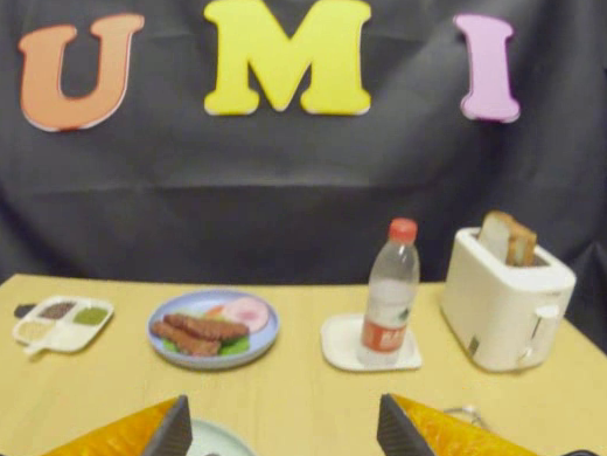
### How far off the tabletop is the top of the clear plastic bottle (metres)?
About 0.228m

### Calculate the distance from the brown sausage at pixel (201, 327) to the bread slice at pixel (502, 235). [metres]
About 0.463m

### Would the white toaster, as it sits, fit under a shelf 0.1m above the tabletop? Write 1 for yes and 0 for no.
0

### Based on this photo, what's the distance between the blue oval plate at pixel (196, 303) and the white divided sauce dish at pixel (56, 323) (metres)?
About 0.255m

